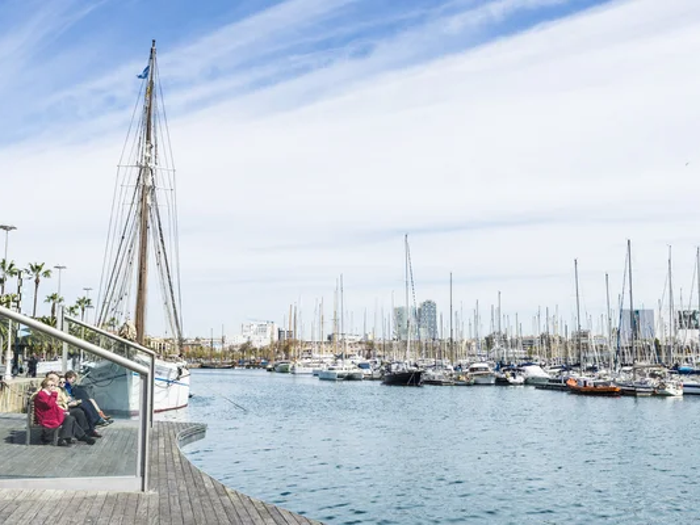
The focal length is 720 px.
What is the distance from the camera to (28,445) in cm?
1141

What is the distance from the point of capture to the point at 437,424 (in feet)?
143

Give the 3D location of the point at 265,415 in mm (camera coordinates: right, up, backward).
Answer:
(-5726, -10420, -48891)

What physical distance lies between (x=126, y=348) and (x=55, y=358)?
3.61 m

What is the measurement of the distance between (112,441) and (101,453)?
0.24 meters

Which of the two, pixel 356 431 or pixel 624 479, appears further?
pixel 356 431

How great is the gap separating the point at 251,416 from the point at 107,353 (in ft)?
121

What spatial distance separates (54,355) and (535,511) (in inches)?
518

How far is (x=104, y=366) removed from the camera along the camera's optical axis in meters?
12.5

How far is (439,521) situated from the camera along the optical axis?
17.9 metres

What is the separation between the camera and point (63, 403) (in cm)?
1191

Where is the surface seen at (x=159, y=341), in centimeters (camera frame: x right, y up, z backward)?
(-1782, -744, -6710)

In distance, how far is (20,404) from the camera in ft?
39.3

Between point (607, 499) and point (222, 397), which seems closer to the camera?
point (607, 499)

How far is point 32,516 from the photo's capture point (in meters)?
9.90

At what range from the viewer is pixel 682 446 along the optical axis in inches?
1378

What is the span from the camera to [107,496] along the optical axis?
1126 cm

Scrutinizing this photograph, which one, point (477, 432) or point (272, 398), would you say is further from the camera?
point (272, 398)

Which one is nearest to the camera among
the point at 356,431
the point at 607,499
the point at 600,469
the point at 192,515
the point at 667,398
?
the point at 192,515

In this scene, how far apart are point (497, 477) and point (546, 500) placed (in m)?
3.92

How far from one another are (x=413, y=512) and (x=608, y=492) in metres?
7.45

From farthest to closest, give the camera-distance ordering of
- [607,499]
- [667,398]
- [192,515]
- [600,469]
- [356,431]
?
[667,398] > [356,431] > [600,469] > [607,499] > [192,515]

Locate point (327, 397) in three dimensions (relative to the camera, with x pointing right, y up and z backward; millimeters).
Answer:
(-2212, -13313, -71046)
